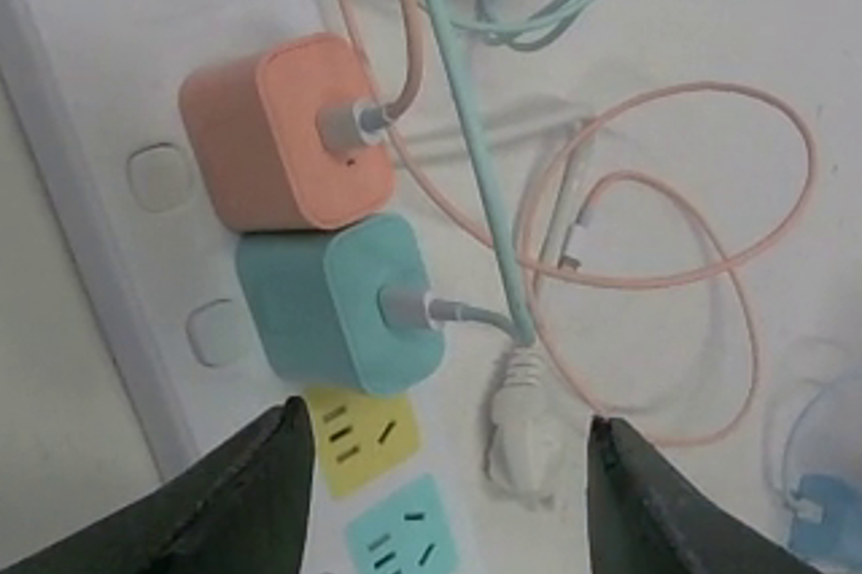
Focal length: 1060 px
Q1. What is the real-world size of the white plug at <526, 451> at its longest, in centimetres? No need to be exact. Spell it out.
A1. Five centimetres

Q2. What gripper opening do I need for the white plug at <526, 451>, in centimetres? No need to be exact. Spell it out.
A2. Three centimetres

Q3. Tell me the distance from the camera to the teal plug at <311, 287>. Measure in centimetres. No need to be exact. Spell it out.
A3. Twenty-five centimetres

